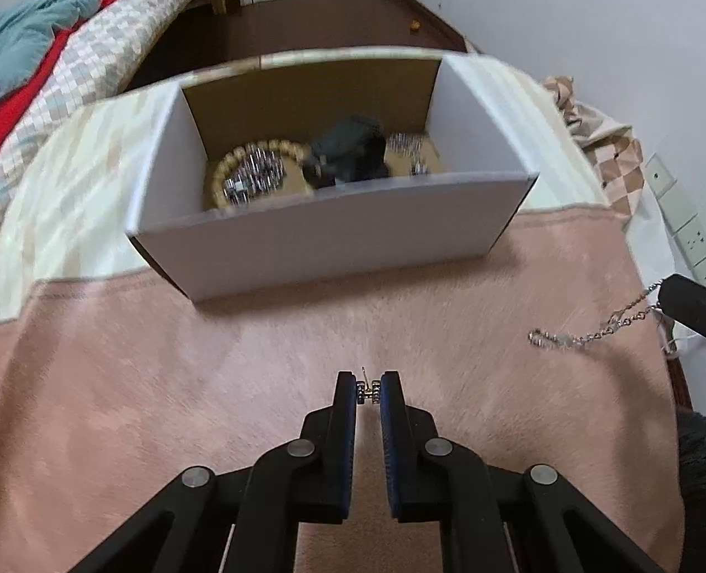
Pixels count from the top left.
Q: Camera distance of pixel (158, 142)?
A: 5.5 in
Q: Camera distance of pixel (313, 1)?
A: 58.3 in
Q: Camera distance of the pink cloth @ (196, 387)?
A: 6.3 in
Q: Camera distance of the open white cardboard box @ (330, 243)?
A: 6.1 in
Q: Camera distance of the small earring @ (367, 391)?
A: 5.2 in
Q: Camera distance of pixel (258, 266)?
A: 6.3 in
